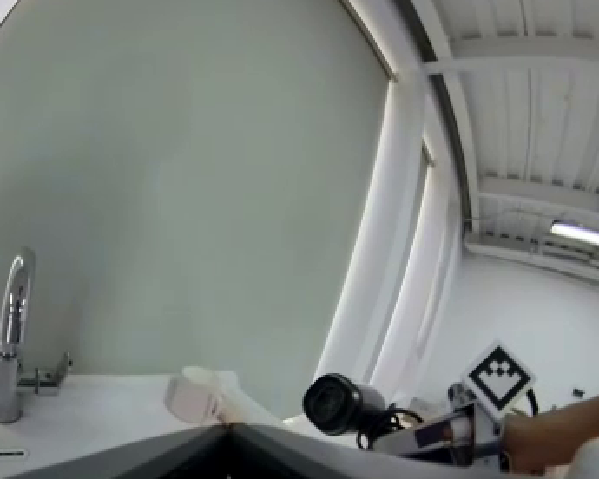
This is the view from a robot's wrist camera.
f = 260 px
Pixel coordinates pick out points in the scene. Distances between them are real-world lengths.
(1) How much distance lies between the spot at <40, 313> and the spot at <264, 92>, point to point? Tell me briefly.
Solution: The distance is about 84.6 centimetres.
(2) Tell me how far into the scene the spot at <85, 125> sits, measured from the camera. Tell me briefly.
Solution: I'd estimate 40.6 centimetres.
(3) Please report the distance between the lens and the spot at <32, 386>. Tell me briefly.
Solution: Around 18.8 centimetres.
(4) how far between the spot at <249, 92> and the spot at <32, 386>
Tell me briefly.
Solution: Looks like 86.1 centimetres.
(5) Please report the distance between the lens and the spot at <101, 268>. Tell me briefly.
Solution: 43.8 centimetres.
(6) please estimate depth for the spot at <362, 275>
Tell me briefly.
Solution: It's about 134.1 centimetres away.
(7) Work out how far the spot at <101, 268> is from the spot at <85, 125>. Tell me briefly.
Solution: Roughly 30.0 centimetres.
